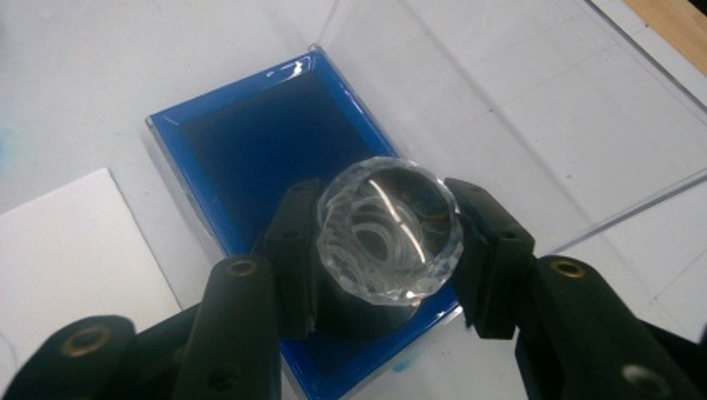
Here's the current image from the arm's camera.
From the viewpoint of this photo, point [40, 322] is 0.130 metres away.
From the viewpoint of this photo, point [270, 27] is 0.199 metres away.
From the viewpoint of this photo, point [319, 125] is 0.163 metres away.
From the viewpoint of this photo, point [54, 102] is 0.163 metres away.
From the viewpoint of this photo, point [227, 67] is 0.184 metres away.
